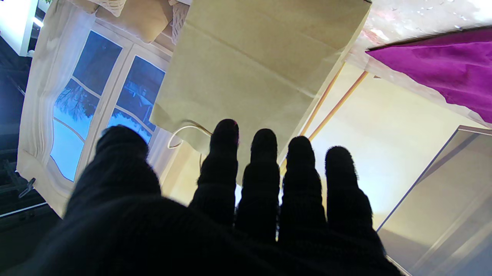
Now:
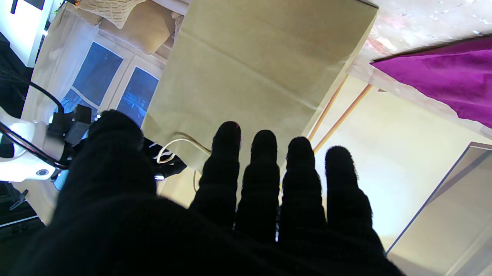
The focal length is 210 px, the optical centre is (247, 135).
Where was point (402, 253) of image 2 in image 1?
[393, 228]
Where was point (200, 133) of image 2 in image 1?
[207, 121]
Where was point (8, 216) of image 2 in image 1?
[13, 205]
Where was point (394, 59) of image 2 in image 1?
[387, 49]
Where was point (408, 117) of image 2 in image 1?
[402, 102]
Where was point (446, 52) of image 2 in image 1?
[432, 44]
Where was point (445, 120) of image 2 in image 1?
[436, 105]
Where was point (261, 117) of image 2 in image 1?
[263, 105]
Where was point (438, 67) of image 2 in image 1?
[426, 56]
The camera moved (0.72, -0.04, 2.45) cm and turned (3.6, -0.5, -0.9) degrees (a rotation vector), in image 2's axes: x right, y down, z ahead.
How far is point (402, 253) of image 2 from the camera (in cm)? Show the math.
Same point in image 1: (393, 228)
Lens distortion: small
With the camera's turn undone = (393, 228) rotated by (-3.6, 0.5, 0.9) degrees = (399, 247)
Disparity in y = 247 - 253 = -6 px, too small to triangulate
Depth by eye ≈ 53.4 cm
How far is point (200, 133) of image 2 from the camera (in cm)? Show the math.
Same point in image 1: (207, 121)
Lens distortion: small
With the camera's turn undone = (207, 121) rotated by (-3.6, 0.5, 0.9) degrees = (209, 134)
Disparity in x = 209 - 200 = 9 px, too small to triangulate
Depth by eye ≈ 27.0 cm
